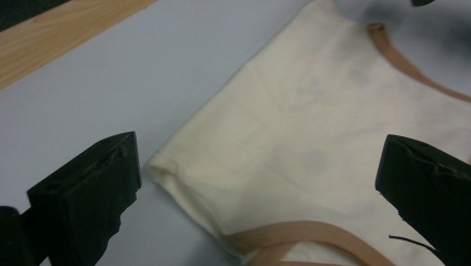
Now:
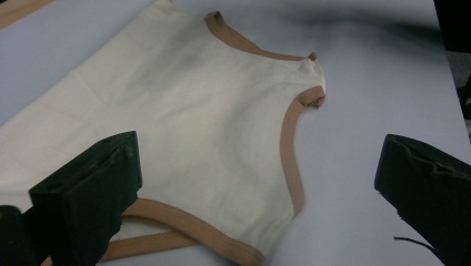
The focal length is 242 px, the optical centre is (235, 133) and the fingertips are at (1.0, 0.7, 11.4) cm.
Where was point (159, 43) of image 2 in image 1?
[323, 49]
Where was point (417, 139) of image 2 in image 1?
out of view
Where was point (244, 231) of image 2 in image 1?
out of view
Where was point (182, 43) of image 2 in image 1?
[347, 54]
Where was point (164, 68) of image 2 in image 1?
[331, 79]
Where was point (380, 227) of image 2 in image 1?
out of view
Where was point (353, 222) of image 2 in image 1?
out of view
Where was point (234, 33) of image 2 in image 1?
[400, 54]
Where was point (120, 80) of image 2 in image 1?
[289, 83]
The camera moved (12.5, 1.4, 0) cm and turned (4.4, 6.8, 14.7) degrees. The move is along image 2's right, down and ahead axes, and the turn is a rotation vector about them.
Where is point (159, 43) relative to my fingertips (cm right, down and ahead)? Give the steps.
In image 1: (323, 49)
Lens distortion: small
Corrected for the turn = (323, 49) rotated by (-4.4, -6.8, -14.7) degrees = (270, 56)
Disparity in x = 270 - 159 = 111 px
Pixels from centre = 270 - 235 = 35 px
Depth = (focal length · move right - pixels from centre · move ahead) / disparity = (242 · 12.5 - 35 · 0) / 111 = (3025 - 0) / 111 = 3025 / 111 = 27.3 cm
Right of the camera = (x - centre x) · depth / focal length = (159 - 235) · 27.3 / 242 = -8.6 cm
Down from the camera = (y - centre y) · depth / focal length = (43 - 133) · 27.3 / 242 = -10.2 cm
Offset = (right, down, depth) - fingertips = (-8.6, -10.2, 27.3) - (1.0, 0.7, 11.4) = (-9.6, -10.9, 15.9) cm
Between the fingers? no
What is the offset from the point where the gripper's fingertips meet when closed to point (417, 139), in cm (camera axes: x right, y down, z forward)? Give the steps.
In image 1: out of view, so can't triangulate
Depth by eye ≈ 21.1 cm
Right of the camera = (x - centre x) · depth / focal length = (417 - 235) · 21.1 / 242 = 15.9 cm
Down from the camera = (y - centre y) · depth / focal length = (139 - 133) · 21.1 / 242 = 0.5 cm
Offset = (right, down, depth) - fingertips = (15.9, 0.5, 21.1) - (1.0, 0.7, 11.4) = (14.9, -0.2, 9.7) cm
Between the fingers? no
